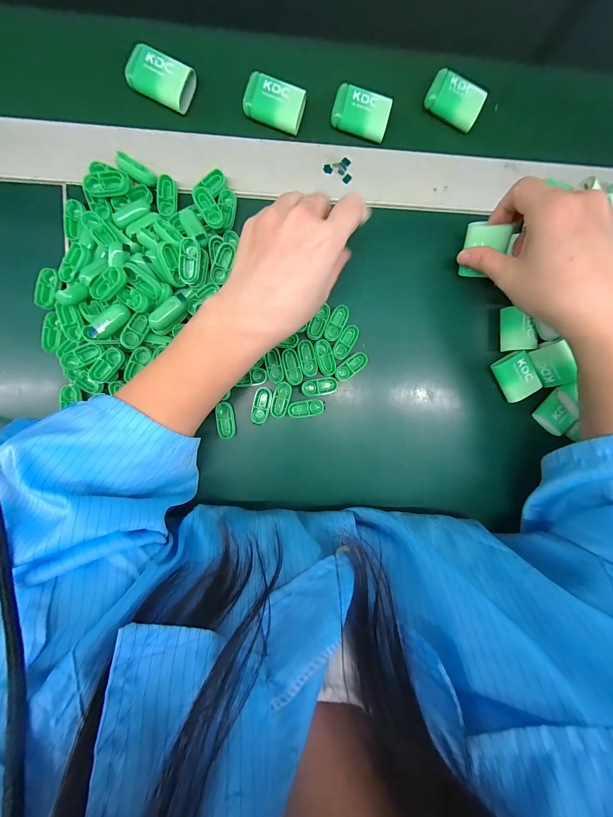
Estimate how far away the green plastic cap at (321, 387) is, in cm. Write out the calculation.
Opposite edges: (301, 389), (337, 383)
Real span: about 3.5 cm
Apparent span = sqrt((337 - 301)^2 + (389 - 383)^2) = 36 px
Focal length: about 280 px
Distance from the camera = focal length * real span / apparent span = 280 * 3.5 / 36 = 27.2 cm
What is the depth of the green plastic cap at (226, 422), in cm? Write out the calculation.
Opposite edges: (222, 401), (228, 439)
Real span: about 3.6 cm
Apparent span = sqrt((228 - 222)^2 + (439 - 401)^2) = 38 px
Distance from the camera = focal length * real span / apparent span = 280 * 3.6 / 38 = 26.5 cm
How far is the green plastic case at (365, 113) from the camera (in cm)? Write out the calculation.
Opposite edges: (333, 104), (387, 123)
Real span: about 5.2 cm
Apparent span = sqrt((387 - 333)^2 + (123 - 104)^2) = 57 px
Distance from the camera = focal length * real span / apparent span = 280 * 5.2 / 57 = 25.5 cm
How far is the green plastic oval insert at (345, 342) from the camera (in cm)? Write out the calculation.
Opposite edges: (356, 326), (335, 359)
Real span: about 3.8 cm
Apparent span = sqrt((356 - 335)^2 + (359 - 326)^2) = 39 px
Distance from the camera = focal length * real span / apparent span = 280 * 3.8 / 39 = 27.3 cm
